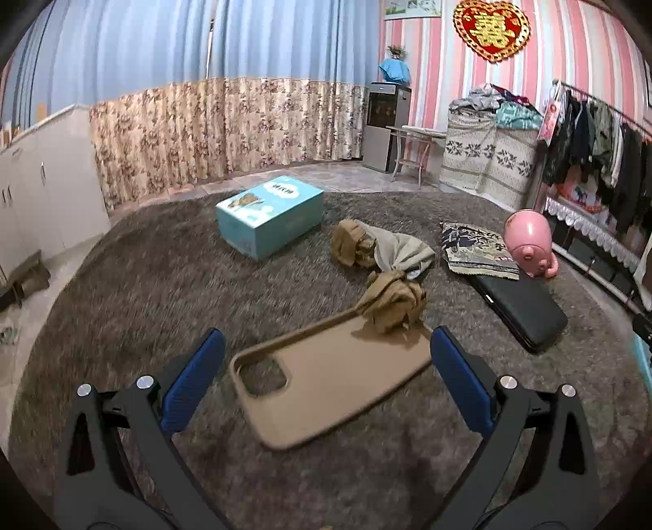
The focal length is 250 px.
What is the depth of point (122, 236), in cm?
26.4
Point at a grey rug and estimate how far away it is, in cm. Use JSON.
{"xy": [161, 278], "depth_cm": 21.7}
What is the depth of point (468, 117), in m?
1.51
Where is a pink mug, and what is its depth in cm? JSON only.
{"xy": [526, 234], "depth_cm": 24.1}
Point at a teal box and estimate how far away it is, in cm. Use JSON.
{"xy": [263, 217], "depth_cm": 23.9}
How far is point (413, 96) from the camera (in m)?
2.22
